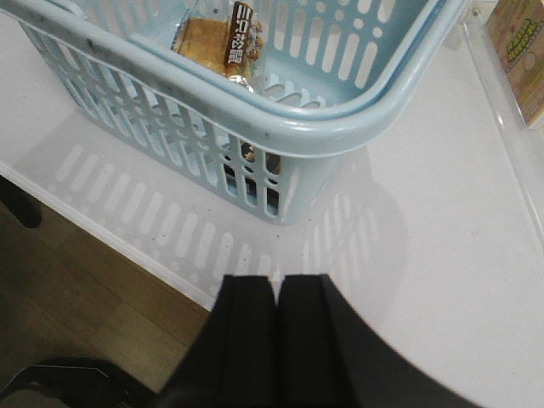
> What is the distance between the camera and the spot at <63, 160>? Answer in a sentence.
The camera is 15.8 in from the spot at <63, 160>.
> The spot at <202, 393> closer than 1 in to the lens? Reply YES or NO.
NO
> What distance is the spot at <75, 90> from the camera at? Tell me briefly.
Maybe 14.3 in.
